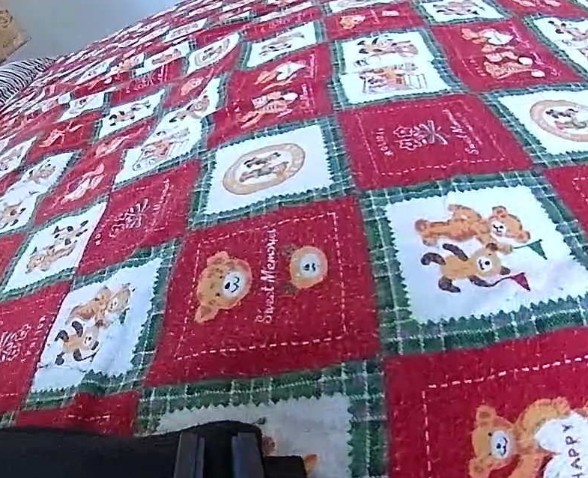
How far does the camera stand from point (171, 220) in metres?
0.27

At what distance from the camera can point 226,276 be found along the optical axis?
0.21m

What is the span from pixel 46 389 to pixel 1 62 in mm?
1905

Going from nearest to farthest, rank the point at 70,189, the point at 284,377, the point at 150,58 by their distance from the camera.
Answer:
the point at 284,377
the point at 70,189
the point at 150,58

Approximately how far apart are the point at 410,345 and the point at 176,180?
0.21m

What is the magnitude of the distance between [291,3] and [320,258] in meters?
0.59

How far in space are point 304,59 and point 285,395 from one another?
0.34 meters

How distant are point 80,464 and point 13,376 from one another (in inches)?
4.44

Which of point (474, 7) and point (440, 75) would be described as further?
point (474, 7)

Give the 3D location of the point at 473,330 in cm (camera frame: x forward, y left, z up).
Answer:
(14.7, -6.2, -2.8)

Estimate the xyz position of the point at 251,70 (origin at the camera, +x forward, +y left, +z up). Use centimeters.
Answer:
(43.3, 3.6, 16.7)

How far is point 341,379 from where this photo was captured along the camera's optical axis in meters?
0.15

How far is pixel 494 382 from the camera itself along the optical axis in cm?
13.1

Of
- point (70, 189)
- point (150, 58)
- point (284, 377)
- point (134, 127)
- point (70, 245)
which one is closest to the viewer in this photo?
point (284, 377)

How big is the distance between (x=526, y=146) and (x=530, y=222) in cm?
6.6

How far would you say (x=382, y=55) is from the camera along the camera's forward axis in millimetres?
365

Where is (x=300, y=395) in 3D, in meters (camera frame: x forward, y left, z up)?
(0.148, -0.003, -0.052)

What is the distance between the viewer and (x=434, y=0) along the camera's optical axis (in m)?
0.46

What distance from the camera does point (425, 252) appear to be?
183 mm

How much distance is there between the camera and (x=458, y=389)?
0.436ft

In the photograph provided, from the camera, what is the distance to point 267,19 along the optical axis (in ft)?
1.96

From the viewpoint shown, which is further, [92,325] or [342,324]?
[92,325]

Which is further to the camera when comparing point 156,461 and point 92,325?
point 92,325
